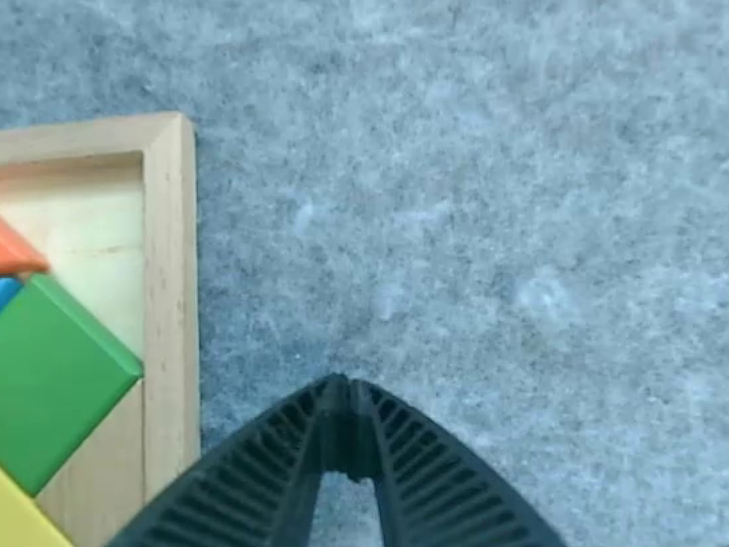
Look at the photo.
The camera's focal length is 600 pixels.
> How far back from the lens is the spot at x=367, y=64?
~14.9 cm
> please estimate depth for the spot at x=193, y=424
~13.5 cm
> Tell me how far into the scene the spot at x=630, y=209 sits, measured from the camera.
~13.6 cm
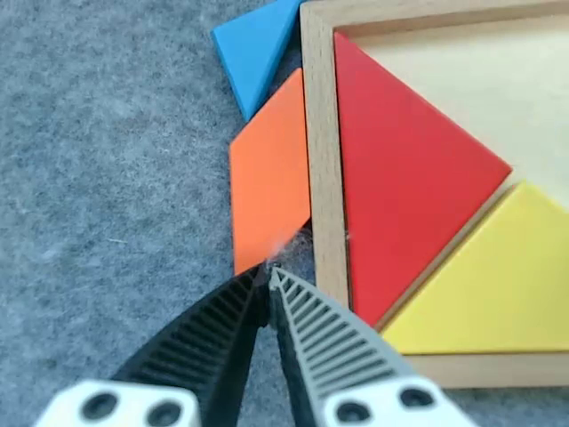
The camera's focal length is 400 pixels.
> How far back from the lens is the spot at x=74, y=381?
~13.5 cm
> please estimate depth for the spot at x=249, y=121
~12.8 cm
> Tell me how far into the scene the spot at x=425, y=269 sits, measured from the camera.
~11.9 cm
